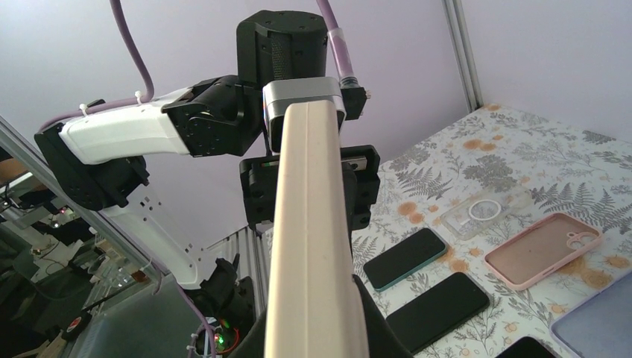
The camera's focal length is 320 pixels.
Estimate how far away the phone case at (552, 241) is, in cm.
49.4
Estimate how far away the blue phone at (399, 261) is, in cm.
57.8
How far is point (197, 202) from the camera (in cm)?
85.4
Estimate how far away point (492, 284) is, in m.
0.475
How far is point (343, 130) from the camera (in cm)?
86.2
